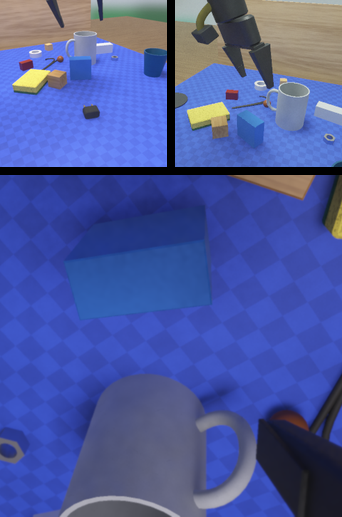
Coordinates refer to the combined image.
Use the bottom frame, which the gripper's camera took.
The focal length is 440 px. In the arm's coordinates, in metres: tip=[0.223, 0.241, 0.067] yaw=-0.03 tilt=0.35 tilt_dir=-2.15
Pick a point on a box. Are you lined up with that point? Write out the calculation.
Box: at (143, 265)
Spot straight below the gripper: (128, 300)
Offset right in the picture ≈ 0.006 m
Offset up in the picture ≈ 0.018 m
Picture right, in the arm's axes = (cos(yaw), sin(yaw)) = (cos(-0.03), sin(-0.03)) = (1.000, -0.030)
Picture up, in the arm's axes = (-sin(yaw), cos(yaw)) = (0.030, 1.000)
Move = offset right * picture right + offset up * picture up = 0.006 * (1.000, -0.030) + 0.018 * (0.030, 1.000) = (0.007, 0.018) m
Target = tip + move = (0.223, 0.241) + (0.007, 0.018) = (0.230, 0.259) m
Distance to move = sqrt(0.007^2 + 0.018^2) = 0.019 m
Lined up (within 0.02 m)? 0.019 < 0.02, so yes
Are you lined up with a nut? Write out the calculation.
Nut: at (8, 450)
Spot straight below the gripper: (128, 300)
Offset right in the picture ≈ -0.111 m
Offset up in the picture ≈ -0.176 m
Picture right, in the arm's axes = (cos(yaw), sin(yaw)) = (cos(-0.03), sin(-0.03)) = (1.000, -0.030)
Picture up, in the arm's axes = (-sin(yaw), cos(yaw)) = (0.030, 1.000)
Move = offset right * picture right + offset up * picture up = -0.111 * (1.000, -0.030) + (-0.176) * (0.030, 1.000) = (-0.116, -0.173) m
Target = tip + move = (0.223, 0.241) + (-0.116, -0.173) = (0.107, 0.068) m
Distance to move = sqrt((-0.116)^2 + (-0.173)^2) = 0.208 m
Lined up (within 0.02 m)? 0.208 >= 0.02, so no
